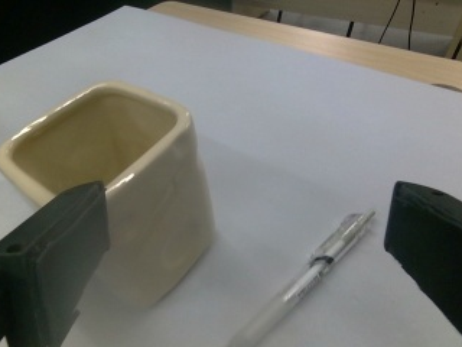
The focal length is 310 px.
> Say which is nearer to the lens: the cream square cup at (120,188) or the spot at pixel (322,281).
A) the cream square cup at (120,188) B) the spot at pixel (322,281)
A
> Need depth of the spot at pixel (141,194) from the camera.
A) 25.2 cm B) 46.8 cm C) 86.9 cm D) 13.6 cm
D
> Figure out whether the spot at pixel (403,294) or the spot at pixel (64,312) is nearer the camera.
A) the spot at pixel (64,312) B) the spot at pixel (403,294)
A
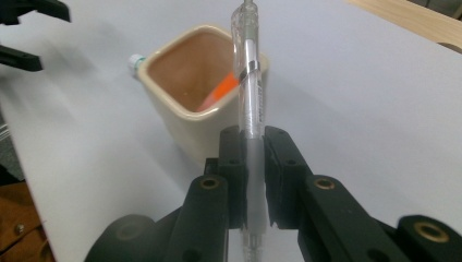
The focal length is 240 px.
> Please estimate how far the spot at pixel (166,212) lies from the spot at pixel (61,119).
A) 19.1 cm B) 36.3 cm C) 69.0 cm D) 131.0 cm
A
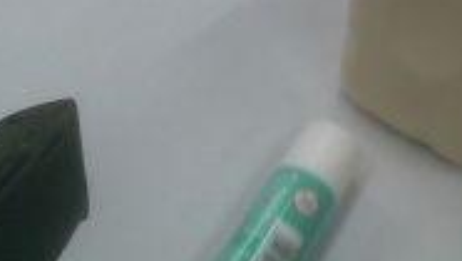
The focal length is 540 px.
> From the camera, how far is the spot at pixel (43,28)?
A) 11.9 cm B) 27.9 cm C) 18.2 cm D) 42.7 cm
B
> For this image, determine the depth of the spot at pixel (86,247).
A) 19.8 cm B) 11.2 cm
A
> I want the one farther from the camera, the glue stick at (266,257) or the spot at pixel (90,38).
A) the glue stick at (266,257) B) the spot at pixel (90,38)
B
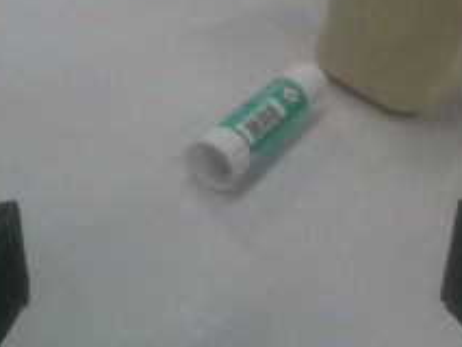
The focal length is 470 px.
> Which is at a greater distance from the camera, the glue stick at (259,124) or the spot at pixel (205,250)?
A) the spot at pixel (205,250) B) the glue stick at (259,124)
B
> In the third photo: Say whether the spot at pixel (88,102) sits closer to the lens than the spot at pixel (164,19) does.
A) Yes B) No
A
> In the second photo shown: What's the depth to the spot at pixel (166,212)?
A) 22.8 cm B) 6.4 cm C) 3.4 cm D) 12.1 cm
A
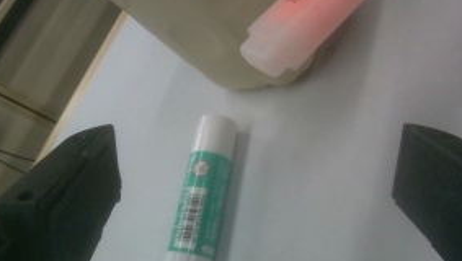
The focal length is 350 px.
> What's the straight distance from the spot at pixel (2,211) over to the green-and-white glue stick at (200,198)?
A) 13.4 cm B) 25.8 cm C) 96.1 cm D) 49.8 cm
A
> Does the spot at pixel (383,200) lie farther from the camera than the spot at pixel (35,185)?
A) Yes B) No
A
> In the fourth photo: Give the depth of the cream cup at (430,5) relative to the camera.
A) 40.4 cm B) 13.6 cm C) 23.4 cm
C
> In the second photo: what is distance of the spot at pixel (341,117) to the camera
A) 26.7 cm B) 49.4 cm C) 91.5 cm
A
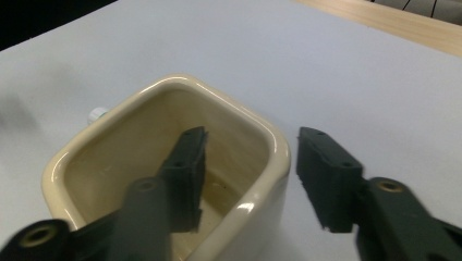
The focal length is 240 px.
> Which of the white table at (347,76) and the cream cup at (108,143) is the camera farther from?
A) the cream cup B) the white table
B
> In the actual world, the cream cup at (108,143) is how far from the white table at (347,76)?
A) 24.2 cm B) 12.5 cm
A
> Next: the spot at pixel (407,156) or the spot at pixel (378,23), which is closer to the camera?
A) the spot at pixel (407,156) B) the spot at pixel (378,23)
A
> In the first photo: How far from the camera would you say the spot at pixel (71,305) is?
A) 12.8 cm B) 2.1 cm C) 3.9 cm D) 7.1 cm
D
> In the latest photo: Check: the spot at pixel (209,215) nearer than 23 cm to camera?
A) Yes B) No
A
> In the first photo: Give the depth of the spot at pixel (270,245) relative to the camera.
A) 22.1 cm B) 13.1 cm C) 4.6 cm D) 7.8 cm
A
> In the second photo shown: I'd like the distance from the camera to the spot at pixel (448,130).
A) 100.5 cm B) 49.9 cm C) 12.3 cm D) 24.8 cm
D
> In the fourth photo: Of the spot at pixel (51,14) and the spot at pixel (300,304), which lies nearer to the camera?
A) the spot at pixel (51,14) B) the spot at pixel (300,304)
B
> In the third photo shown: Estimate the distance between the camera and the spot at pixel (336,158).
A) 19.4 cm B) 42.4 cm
A
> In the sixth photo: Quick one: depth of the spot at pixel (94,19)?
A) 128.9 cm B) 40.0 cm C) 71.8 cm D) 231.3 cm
B
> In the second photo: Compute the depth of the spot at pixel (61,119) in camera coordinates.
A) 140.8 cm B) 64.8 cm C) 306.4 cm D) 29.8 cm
D
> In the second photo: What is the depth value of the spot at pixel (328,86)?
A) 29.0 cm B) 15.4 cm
A
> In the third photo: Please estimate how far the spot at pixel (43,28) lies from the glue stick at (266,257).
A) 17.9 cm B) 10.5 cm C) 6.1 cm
A
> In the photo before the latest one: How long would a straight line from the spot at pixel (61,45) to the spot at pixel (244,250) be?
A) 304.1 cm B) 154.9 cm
B
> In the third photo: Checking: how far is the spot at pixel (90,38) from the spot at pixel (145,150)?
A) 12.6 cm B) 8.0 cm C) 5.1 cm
B
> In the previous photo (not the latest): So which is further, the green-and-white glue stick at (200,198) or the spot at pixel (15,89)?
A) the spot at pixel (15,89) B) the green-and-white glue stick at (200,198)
A
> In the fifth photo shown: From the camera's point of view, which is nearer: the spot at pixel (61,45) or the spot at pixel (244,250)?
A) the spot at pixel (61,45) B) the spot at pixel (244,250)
B
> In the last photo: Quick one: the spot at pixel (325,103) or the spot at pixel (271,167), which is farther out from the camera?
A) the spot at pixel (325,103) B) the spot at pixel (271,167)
A
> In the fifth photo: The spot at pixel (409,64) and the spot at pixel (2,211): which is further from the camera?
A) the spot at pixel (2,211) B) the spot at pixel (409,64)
B
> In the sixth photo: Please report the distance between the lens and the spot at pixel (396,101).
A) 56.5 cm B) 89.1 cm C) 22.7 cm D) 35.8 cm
C
